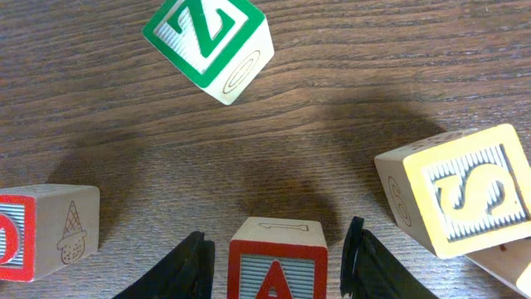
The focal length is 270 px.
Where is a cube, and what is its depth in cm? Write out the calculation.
Location: (277, 248)
Edges: (229, 257), (327, 257)
Span in pixels = 327 - 229 = 98 px
Physical span ≈ 3.0 cm
Depth = focal length × physical span / span in pixels = 270 × 3.0 / 98 = 8.3 cm
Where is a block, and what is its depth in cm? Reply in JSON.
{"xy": [48, 212], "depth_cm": 9.9}
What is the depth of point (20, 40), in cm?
13.4
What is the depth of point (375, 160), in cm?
10.7
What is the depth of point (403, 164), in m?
0.078
